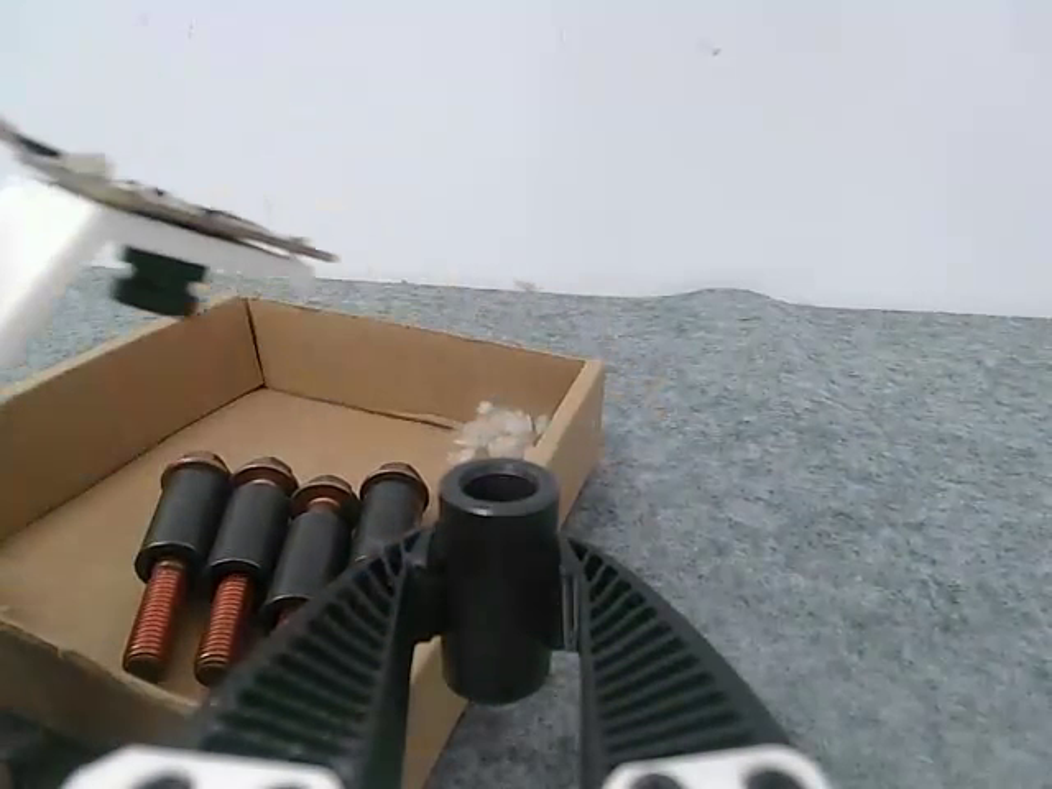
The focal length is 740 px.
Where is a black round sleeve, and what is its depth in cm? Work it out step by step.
Location: (498, 618)
Edges: (491, 459), (501, 702)
Span in pixels = √((501 - 491)² + (702 - 459)²) = 243 px
Actual span ≈ 3.8 cm
Depth = focal length · actual span / span in pixels = 740 · 3.8 / 243 = 11.6 cm
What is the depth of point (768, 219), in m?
0.41
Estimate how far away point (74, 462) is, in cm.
23.4
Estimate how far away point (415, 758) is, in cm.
15.0
